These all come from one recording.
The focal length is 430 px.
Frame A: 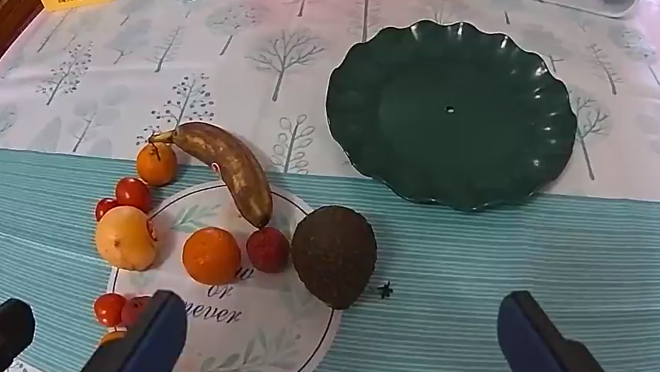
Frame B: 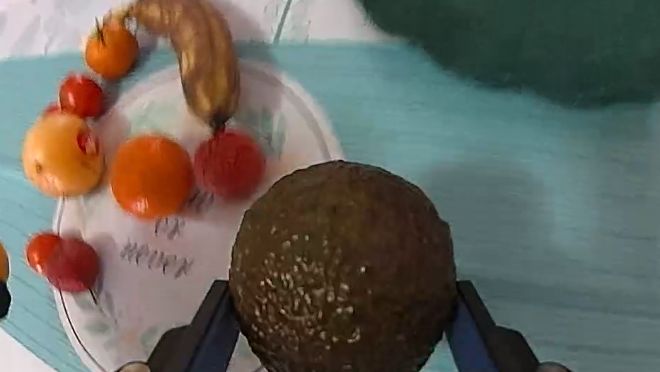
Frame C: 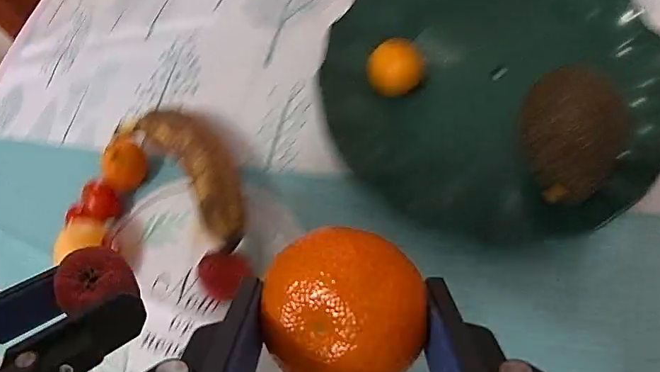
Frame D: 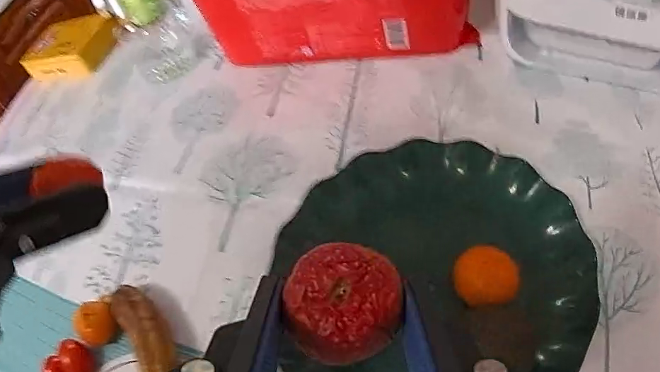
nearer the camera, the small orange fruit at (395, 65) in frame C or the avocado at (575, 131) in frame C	the avocado
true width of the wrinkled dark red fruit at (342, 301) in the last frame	3 cm
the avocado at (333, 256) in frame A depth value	29 cm
